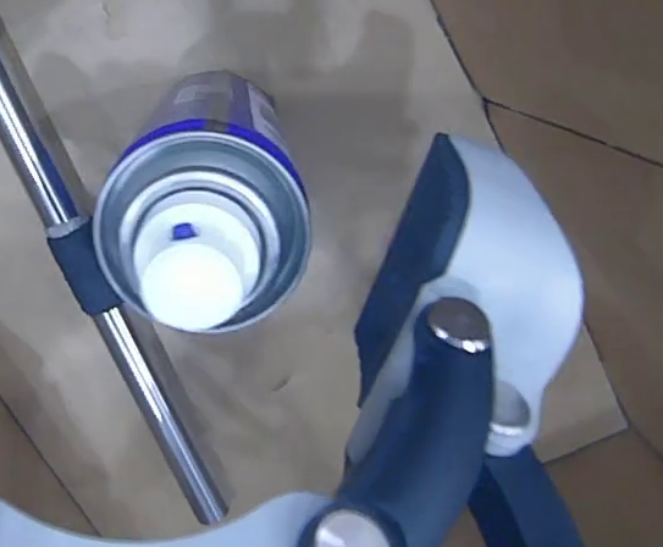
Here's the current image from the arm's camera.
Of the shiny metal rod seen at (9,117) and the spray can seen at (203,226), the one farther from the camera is the shiny metal rod.
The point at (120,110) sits 19.4 centimetres from the camera.
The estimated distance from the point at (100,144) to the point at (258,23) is 7.2 centimetres.
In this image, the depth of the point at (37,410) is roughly 24.6 centimetres.
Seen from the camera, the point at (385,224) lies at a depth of 22.5 centimetres.
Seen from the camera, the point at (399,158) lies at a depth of 21.5 centimetres.
